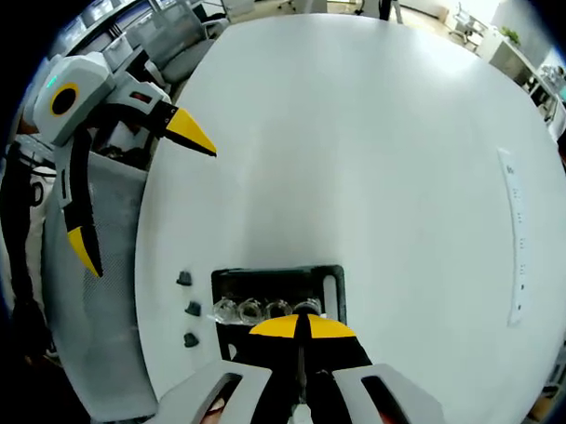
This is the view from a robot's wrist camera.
<question>So which is further, the vials at [255, 310] or the point at [364, 72]?</question>
<answer>the point at [364, 72]</answer>
<question>How far do you reckon the vials at [255, 310] is from the point at [424, 345]? Roughly is fine.</question>
<answer>about 0.19 meters</answer>
<question>Which is farther out, the point at [153, 92] or the point at [424, 345]?</question>
<answer>the point at [424, 345]</answer>
<question>what depth is the point at [143, 140] at
Roughly is fine.</question>
<answer>about 1.12 meters</answer>
<question>Camera-to-point at [193, 178] range? Roughly is fine.</question>
<answer>about 0.23 meters</answer>
<question>How much distance separates the camera from the point at [154, 217]? Roughly is fine.</question>
<answer>about 0.23 meters</answer>
<question>Estimate the distance between the camera and the point at [377, 118]. Roughly is fine.</question>
<answer>about 0.21 meters</answer>
